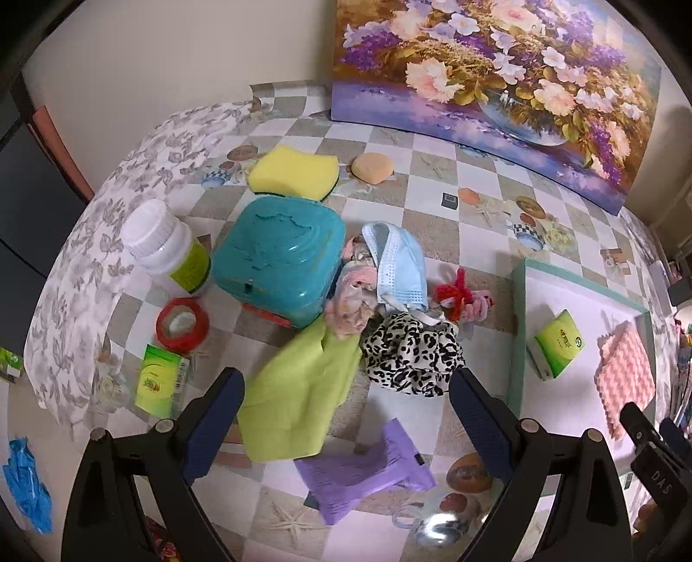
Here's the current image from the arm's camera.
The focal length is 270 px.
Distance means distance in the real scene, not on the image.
The spot at [367, 458] is how far from the spot at [288, 193]? Reply in plain English.
Answer:
The Euclidean distance from the spot at [288, 193] to the spot at [367, 458] measures 27.1cm.
Quick one: the spot at [498, 362] or the spot at [288, 193], which is farther out from the camera? Reply in plain English.
Answer:
Comparing the spot at [498, 362] and the spot at [288, 193], the more distant object is the spot at [288, 193].
does the spot at [388, 83] sit further than 13cm away from the lens
(yes/no)
Answer:
yes
I need to know which is nearer the camera, the spot at [187, 291] or the spot at [367, 458]. Reply in plain English.
Answer:
Of the two, the spot at [187, 291] and the spot at [367, 458], the one nearest the camera is the spot at [367, 458].
depth of the spot at [356, 107]
Reply in plain English.
Answer:
Measured from the camera, the spot at [356, 107] is 34.2cm away.
Checking: how far is the spot at [381, 456] from my camera right now? Reply in plain English.
Answer:
From the lens, the spot at [381, 456] is about 16.1cm away.
what's the real distance the spot at [187, 291] to the spot at [388, 83]
Reply in plain English.
Answer:
The distance from the spot at [187, 291] to the spot at [388, 83] is 39.0cm.
